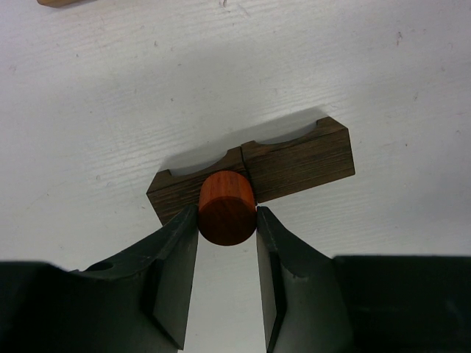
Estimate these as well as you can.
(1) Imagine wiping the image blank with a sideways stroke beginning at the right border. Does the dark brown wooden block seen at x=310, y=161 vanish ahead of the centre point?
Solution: yes
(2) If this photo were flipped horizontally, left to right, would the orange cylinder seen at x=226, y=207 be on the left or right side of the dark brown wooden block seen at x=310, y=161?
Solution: right
